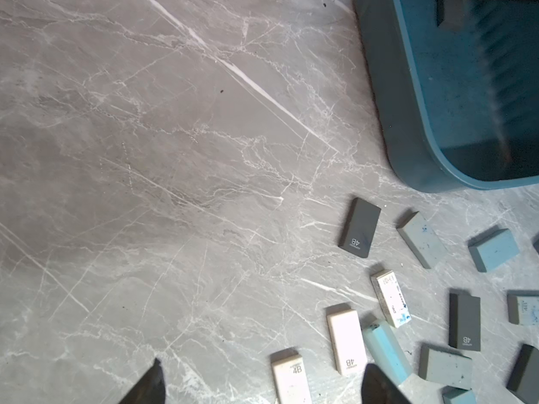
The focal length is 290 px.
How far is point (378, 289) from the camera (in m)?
0.249
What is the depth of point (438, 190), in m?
0.245
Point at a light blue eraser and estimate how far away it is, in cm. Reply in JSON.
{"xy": [497, 247], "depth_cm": 27.6}
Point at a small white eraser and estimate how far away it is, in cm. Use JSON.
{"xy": [345, 326], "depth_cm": 23.7}
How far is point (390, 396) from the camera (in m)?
0.077
